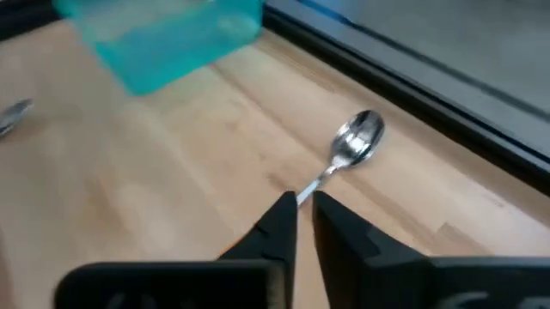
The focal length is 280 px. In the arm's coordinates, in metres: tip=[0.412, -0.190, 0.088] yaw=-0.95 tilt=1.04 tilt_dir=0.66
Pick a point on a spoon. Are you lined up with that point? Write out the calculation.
Spoon: pixel (359, 133)
Spot straight below the gripper: (307, 273)
Error right in the picture ≈ 0.048 m
Error up in the picture ≈ 0.103 m
Picture right, in the arm's axes = (cos(yaw), sin(yaw)) = (cos(-0.95), sin(-0.95)) = (0.582, -0.813)
Picture up, in the arm's axes = (-sin(yaw), cos(yaw)) = (0.813, 0.582)
Move = error right × picture right + error up × picture up = 0.048 × (0.582, -0.813) + 0.103 × (0.813, 0.582) = (0.112, 0.021) m
New position = tip + move = (0.412, -0.190) + (0.112, 0.021) = (0.524, -0.169) m
Distance to move = √(0.112² + 0.021²) = 0.114 m
Lined up (within 0.02 m)? 0.114 ≥ 0.02, so no
